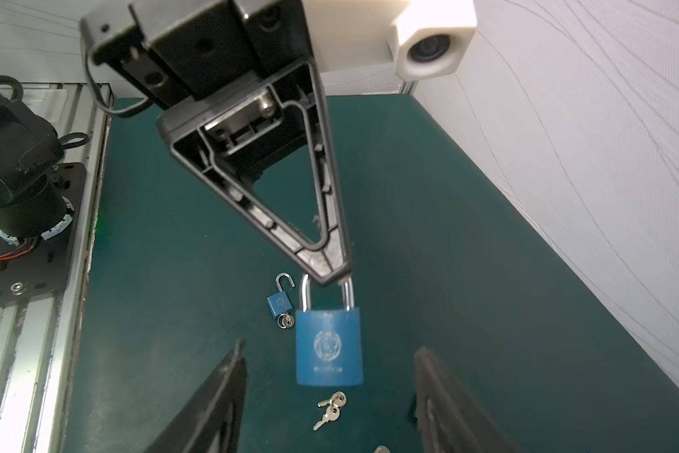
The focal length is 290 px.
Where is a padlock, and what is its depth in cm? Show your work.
Position in the image: (328, 331)
Edges: (296, 330), (360, 329)
Size in pixels = √((360 − 296)² + (330 − 329)²) = 64 px
Real size ≈ 2.3 cm
Distance from the camera = focal length × real size ÷ size in pixels = 290 × 2.3 ÷ 64 = 10.4 cm
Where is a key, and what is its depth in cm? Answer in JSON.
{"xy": [331, 415], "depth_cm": 29.6}
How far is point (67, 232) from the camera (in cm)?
35.3
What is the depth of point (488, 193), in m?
0.603
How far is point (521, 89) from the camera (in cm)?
56.0
